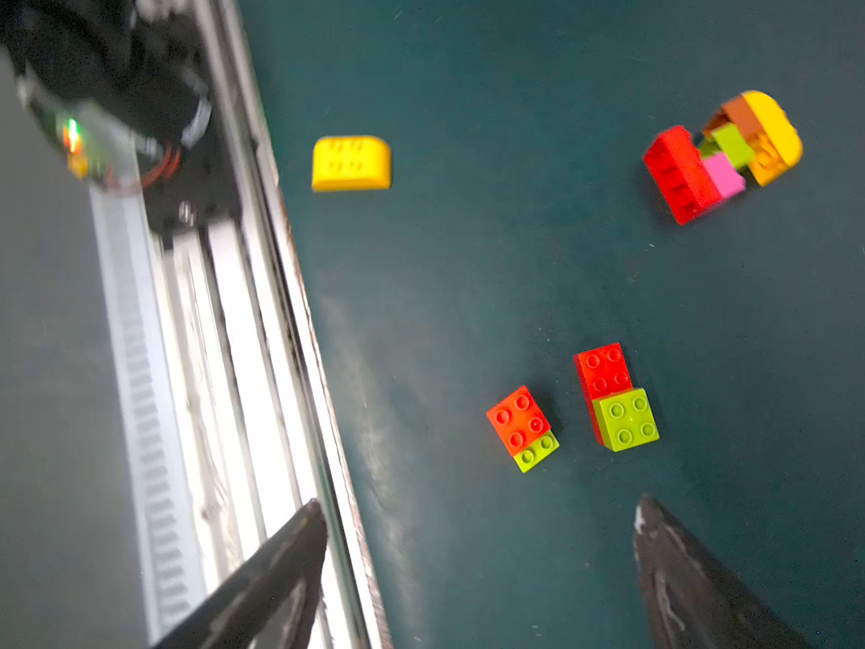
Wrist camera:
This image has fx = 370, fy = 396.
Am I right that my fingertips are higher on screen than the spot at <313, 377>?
No.

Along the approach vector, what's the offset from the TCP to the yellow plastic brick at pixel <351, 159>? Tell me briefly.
It's 26.1 cm.

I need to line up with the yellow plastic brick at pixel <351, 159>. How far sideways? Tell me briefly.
That's 9.9 cm left.

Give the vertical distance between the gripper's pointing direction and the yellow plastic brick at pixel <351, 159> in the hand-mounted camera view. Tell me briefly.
5.8 cm up in the wrist view.

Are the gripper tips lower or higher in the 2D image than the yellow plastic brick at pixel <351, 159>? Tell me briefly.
In the 2D image, the gripper tips appear lower than the yellow plastic brick at pixel <351, 159>.

